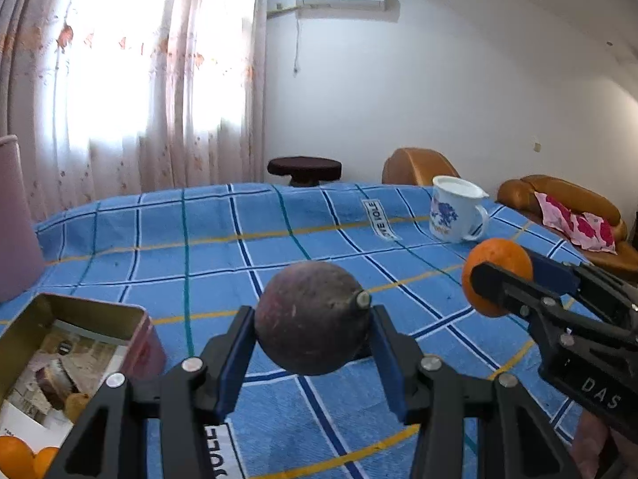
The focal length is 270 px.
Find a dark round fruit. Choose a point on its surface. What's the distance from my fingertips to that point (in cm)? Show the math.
Where the fingertips would meet: at (311, 313), depth ≈ 13.1 cm
Dark round fruit: at (313, 309), depth ≈ 9.5 cm
Forward = object depth - fingertip depth = 9.5 - 13.1 = -3.6 cm
Right of the fingertips ≈ 0.1 cm
Down from the fingertips ≈ -1.1 cm
Total distance = √(forward² + right² + down²) = √((-3.6)² + 0.1² + (-1.1)²) = 3.8 cm
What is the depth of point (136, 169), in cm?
108.7
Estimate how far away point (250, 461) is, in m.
0.120
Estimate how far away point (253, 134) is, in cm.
227.3
